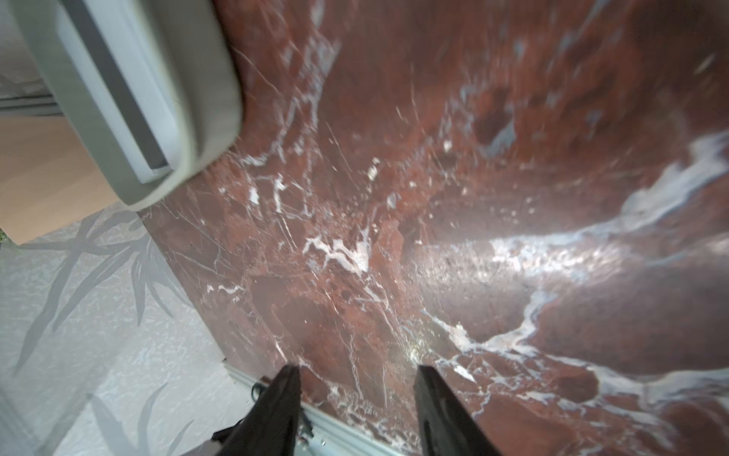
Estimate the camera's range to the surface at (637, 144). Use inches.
It's about 3.8 in away.

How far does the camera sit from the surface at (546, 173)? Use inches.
4.6 in from the camera.

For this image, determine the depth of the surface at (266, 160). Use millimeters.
Somewhere near 236 mm.

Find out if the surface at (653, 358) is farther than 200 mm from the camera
No.

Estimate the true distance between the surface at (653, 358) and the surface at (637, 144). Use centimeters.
roughly 9.8 cm

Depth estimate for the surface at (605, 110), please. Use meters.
The camera is 0.098 m from the surface at (605, 110).

